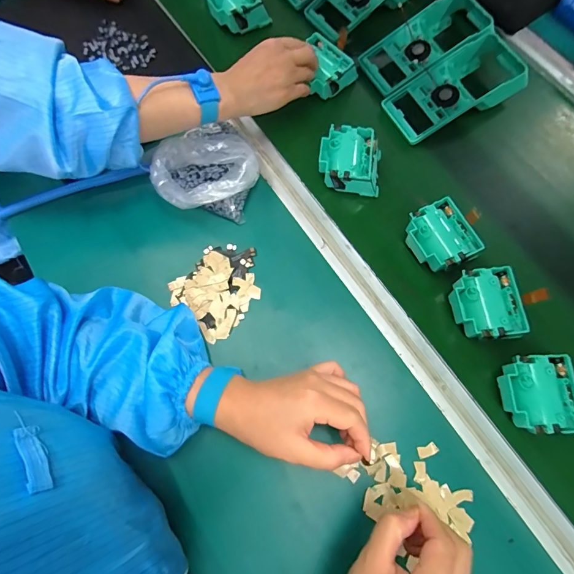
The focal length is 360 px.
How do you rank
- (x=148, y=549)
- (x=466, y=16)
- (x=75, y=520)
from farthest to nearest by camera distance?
(x=466, y=16), (x=148, y=549), (x=75, y=520)

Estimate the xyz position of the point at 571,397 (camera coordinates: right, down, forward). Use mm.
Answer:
(277, 108, 347)

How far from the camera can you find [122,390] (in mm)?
312

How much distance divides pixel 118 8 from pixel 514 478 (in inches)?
32.66

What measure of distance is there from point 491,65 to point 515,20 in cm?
10.6

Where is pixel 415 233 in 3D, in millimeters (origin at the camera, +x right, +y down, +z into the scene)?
(148, -62, 413)

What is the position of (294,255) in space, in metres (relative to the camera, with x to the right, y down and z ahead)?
(0.009, -0.039, 0.434)

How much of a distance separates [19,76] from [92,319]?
225 mm

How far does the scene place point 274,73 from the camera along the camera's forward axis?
1.391ft

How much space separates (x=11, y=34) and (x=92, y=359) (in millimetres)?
297

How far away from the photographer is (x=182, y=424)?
12.84 inches

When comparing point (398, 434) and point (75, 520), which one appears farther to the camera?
point (398, 434)

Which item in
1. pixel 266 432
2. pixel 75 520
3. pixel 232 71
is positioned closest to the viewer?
pixel 75 520

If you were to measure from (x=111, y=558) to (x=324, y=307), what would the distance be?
284mm

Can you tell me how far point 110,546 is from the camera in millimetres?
222

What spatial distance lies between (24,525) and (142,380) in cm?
12.9

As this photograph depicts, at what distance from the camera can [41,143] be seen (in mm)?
340

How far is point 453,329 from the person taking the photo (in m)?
0.41

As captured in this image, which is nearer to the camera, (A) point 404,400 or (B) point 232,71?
(A) point 404,400

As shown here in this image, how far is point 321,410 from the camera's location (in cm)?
29.8

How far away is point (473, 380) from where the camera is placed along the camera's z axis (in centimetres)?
39.9

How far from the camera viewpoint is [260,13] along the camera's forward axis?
541mm

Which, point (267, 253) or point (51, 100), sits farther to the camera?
point (267, 253)
